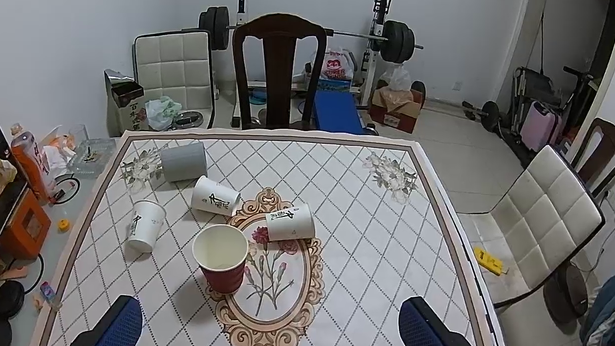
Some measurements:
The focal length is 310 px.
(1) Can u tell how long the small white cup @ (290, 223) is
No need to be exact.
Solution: 9 centimeters end to end.
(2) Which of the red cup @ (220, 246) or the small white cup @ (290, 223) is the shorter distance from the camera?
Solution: The closer one is the red cup.
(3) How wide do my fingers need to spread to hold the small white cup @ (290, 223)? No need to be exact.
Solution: I'd put it at 6 centimeters.
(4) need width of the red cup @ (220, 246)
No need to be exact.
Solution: The red cup @ (220, 246): about 8 centimeters.
